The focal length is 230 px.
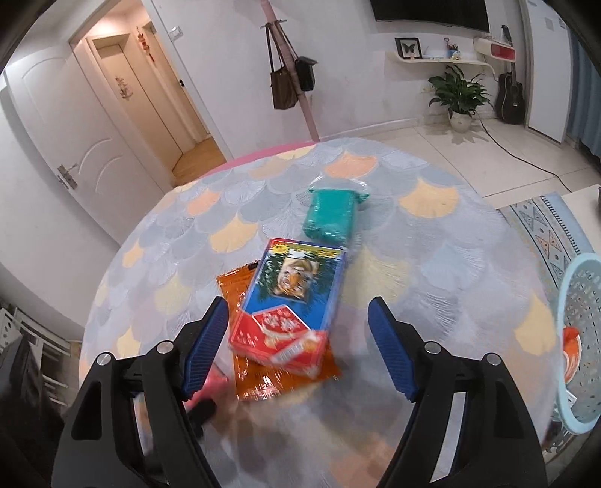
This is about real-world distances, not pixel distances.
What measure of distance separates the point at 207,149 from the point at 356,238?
9.123 feet

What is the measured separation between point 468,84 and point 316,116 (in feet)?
4.053

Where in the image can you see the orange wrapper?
(240, 285)

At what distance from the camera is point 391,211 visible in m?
0.188

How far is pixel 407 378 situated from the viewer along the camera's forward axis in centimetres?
6.3

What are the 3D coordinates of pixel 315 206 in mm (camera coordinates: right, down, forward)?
(12, -30, 186)

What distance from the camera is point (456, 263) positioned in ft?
0.469

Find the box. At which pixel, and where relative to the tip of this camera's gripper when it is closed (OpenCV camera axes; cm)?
(293,300), offset (-0.6, -0.1, 1.3)

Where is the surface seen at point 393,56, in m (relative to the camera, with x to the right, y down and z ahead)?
(0.639, -1.292, 1.102)

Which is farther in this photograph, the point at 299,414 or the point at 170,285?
the point at 170,285

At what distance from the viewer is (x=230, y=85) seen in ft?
4.050

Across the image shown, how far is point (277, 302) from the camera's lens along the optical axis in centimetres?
14.3

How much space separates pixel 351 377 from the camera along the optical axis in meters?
0.126

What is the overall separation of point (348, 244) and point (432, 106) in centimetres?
191.1

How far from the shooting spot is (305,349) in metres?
0.122

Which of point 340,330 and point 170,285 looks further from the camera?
point 170,285

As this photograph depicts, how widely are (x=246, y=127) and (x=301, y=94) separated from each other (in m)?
0.537

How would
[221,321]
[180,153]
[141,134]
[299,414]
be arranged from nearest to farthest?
[221,321], [299,414], [141,134], [180,153]

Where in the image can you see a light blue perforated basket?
(579, 338)

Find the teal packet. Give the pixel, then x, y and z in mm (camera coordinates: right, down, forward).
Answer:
(331, 214), at (23, -23, 176)

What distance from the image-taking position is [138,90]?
1.827m
